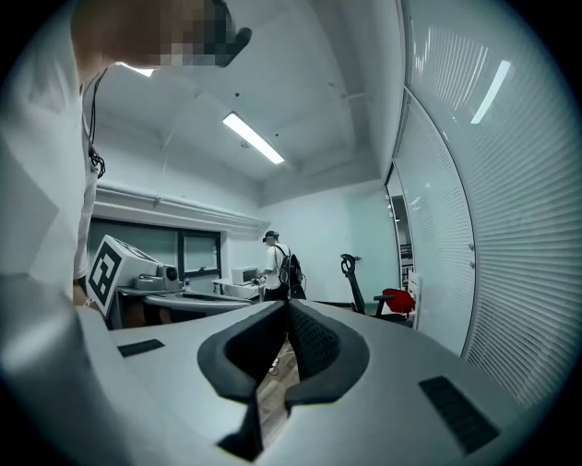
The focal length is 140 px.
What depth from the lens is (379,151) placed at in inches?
79.21

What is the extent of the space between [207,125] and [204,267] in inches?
107.17

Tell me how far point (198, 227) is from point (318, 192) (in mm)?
2646

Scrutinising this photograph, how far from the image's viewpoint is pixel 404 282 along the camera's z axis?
6.771 feet

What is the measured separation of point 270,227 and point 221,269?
158.6 centimetres

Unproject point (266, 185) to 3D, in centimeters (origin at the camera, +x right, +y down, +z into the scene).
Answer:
(-71.1, -137.4, 380.6)

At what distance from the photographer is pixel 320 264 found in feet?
9.453

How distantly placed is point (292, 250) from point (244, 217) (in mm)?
1317

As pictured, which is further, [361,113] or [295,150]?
[295,150]

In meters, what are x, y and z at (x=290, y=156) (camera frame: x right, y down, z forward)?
(-0.015, -1.793, 2.996)

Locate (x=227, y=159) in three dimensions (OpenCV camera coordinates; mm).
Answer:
(-1420, -1653, 2714)

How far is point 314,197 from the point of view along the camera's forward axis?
10.103 ft

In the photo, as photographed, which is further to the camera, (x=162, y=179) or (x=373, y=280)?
(x=373, y=280)

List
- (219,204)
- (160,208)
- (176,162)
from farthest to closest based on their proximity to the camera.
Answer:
1. (219,204)
2. (176,162)
3. (160,208)

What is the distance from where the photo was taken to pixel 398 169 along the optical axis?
1.442m

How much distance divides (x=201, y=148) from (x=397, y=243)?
4.177 meters

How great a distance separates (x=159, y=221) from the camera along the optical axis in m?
1.743

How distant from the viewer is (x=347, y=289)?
258.6 centimetres

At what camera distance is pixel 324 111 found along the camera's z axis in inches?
72.93

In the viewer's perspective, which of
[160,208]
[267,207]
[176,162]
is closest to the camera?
[160,208]

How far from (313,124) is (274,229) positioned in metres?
2.491

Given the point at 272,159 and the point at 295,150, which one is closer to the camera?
the point at 272,159

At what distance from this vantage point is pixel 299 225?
10.486ft
